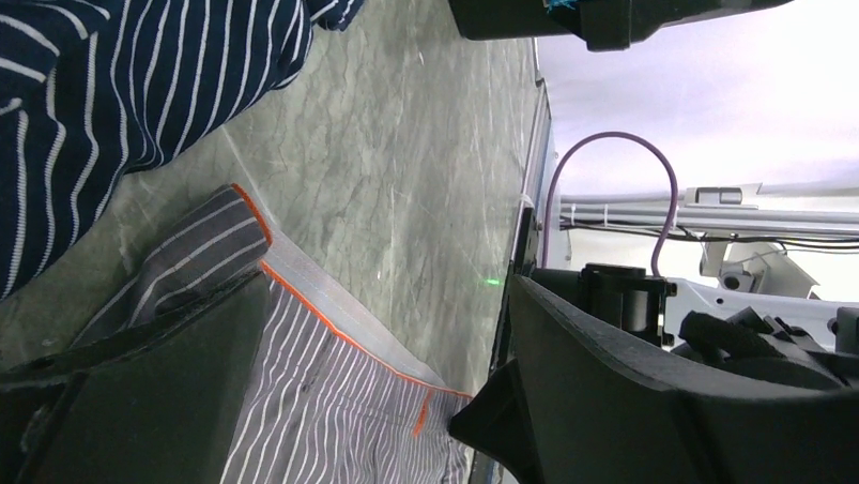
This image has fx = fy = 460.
what sideways move puts the gripper in line with the navy striped garment @ (110, 60), in meters?

Left: 0.056 m

How much more must the gripper move forward for its fingers to be level with the navy striped garment @ (110, 60), in meters?

0.008 m

